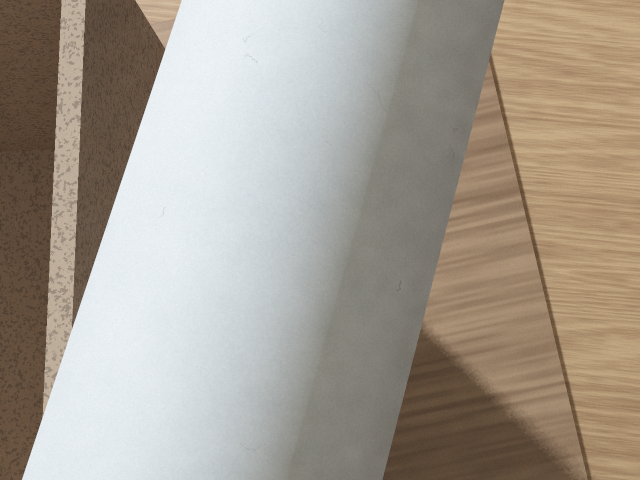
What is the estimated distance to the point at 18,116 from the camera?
75.6cm

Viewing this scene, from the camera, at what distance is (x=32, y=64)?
0.69m

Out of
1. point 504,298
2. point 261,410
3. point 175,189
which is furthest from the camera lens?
point 504,298

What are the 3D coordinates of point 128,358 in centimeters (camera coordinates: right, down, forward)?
(-3.7, 2.3, 33.5)

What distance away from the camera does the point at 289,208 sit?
341 mm

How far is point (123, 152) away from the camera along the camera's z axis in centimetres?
62.5

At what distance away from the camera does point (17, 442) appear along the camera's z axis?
2.520ft

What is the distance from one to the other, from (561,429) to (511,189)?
111 mm

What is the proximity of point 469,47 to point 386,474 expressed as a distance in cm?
39.7

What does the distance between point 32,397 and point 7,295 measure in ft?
0.16

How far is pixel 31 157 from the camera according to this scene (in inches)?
31.60

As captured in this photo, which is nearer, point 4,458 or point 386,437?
point 386,437

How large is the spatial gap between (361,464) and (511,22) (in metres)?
0.48

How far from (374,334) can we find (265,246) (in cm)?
2.9

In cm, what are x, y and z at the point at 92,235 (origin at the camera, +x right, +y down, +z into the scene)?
(-7.7, -0.2, 57.9)

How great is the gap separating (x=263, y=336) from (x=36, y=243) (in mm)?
475

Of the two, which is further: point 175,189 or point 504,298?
point 504,298

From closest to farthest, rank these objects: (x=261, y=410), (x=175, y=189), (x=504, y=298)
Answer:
(x=261, y=410), (x=175, y=189), (x=504, y=298)

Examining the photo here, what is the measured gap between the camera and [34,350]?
77.8 centimetres

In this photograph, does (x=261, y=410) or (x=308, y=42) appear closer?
(x=261, y=410)

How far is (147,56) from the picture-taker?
66.7 centimetres

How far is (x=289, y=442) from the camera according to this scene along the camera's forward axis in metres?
0.33

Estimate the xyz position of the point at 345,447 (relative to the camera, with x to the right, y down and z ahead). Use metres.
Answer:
(0.005, 0.041, 0.337)
